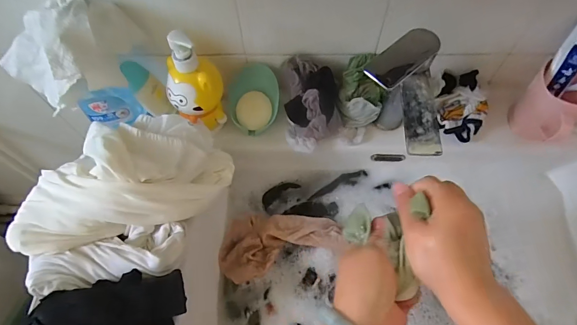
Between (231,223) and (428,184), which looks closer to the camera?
(428,184)

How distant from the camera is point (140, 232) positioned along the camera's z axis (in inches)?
17.73

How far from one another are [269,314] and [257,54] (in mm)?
391

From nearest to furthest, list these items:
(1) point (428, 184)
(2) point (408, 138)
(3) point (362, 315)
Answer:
(3) point (362, 315) < (1) point (428, 184) < (2) point (408, 138)

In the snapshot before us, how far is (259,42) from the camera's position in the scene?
52.2 centimetres

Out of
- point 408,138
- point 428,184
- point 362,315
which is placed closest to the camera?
point 362,315

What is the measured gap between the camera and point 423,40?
42.9cm

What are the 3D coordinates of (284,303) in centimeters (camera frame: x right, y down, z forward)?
(-0.7, 20.5, 50.6)

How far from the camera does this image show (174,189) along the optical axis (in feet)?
1.494

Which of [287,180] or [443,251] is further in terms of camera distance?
[287,180]

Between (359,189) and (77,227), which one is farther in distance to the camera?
(359,189)

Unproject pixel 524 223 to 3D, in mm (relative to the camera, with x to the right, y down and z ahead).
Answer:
(381, 98, 569)

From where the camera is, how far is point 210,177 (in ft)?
1.634

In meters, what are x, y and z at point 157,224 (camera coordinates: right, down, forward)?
(-0.173, 0.082, 0.454)

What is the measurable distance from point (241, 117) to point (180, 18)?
0.556ft

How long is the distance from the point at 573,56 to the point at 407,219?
0.377 meters

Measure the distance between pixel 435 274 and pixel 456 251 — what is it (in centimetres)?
2.7

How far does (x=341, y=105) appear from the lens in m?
0.540

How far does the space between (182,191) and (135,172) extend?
66 mm

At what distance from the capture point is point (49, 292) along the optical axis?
40.1 centimetres

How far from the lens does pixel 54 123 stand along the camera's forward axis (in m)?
0.918

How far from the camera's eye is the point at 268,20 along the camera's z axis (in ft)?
1.620

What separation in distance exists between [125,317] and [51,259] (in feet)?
0.422
